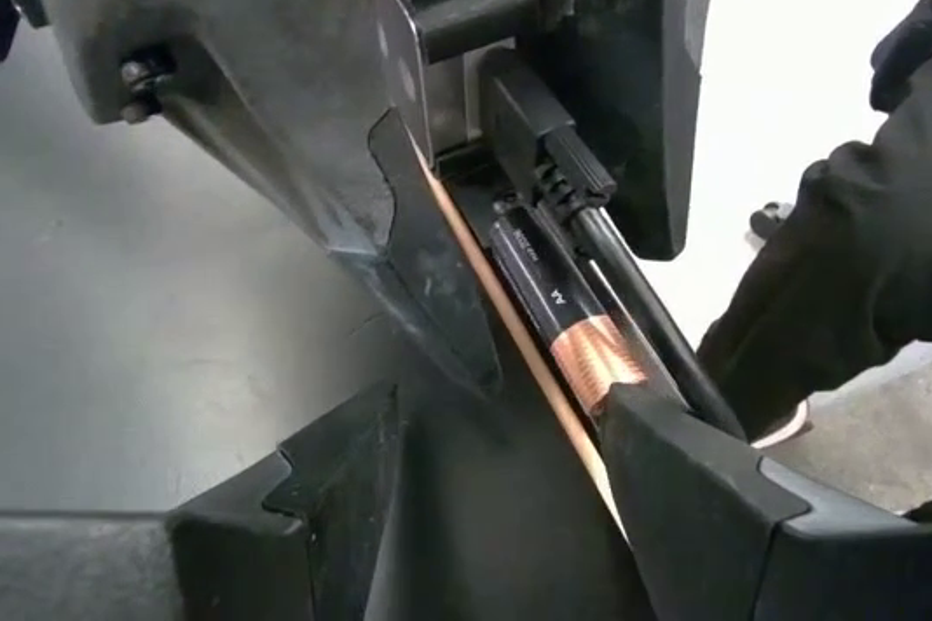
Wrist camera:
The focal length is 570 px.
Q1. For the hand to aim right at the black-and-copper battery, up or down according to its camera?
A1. up

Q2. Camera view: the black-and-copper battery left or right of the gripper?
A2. right

